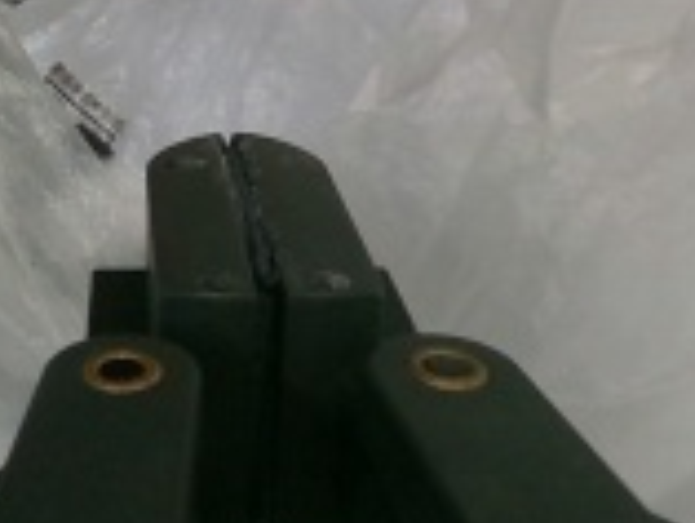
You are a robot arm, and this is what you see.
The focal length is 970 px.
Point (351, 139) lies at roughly 14.2 cm from the camera.
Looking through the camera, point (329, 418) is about 8.2 cm away.
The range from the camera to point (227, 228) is 8.7 cm.
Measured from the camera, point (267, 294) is 8.1 cm away.
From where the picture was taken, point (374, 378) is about 7.4 cm away.
